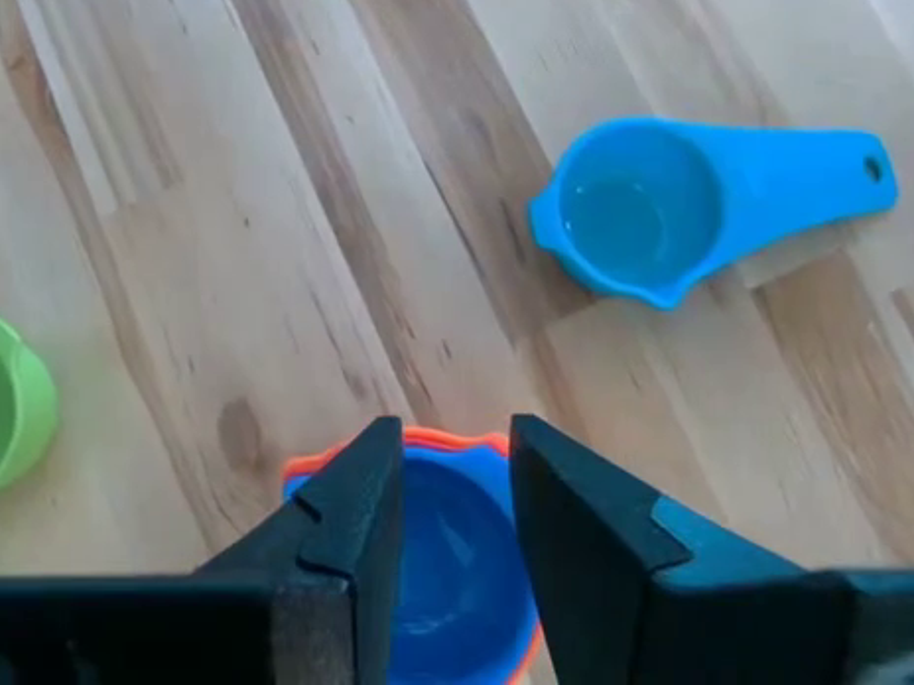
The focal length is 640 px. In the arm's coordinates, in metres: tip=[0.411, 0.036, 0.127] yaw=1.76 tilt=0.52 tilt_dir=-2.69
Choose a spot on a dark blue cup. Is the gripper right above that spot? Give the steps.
Dark blue cup: pixel (440, 556)
Where the gripper would land: (477, 434)
Gap right in the picture ≈ -0.014 m
Gap up in the picture ≈ -0.040 m
Picture right, in the arm's axes = (cos(yaw), sin(yaw)) = (cos(1.76), sin(1.76)) = (-0.188, 0.982)
Picture up, in the arm's axes = (-sin(yaw), cos(yaw)) = (-0.982, -0.188)
Move = gap right · picture right + gap up · picture up = -0.014 · (-0.188, 0.982) + (-0.040) · (-0.982, -0.188) = (0.042, -0.006) m
New position = tip + move = (0.411, 0.036) + (0.042, -0.006) = (0.453, 0.030) m
Distance to move = √(0.042² + (-0.006)²) = 0.042 m
Lined up (within 0.02 m)? 0.042 ≥ 0.02, so no
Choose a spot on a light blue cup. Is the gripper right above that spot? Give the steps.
Light blue cup: pixel (686, 197)
Where the gripper would land: (477, 434)
Gap right in the picture ≈ 0.073 m
Gap up in the picture ≈ 0.082 m
Picture right, in the arm's axes = (cos(yaw), sin(yaw)) = (cos(1.76), sin(1.76)) = (-0.188, 0.982)
Picture up, in the arm's axes = (-sin(yaw), cos(yaw)) = (-0.982, -0.188)
Move = gap right · picture right + gap up · picture up = 0.073 · (-0.188, 0.982) + 0.082 · (-0.982, -0.188) = (-0.094, 0.056) m
New position = tip + move = (0.411, 0.036) + (-0.094, 0.056) = (0.317, 0.092) m
Distance to move = √((-0.094)² + 0.056²) = 0.109 m
Lined up (within 0.02 m)? 0.109 ≥ 0.02, so no
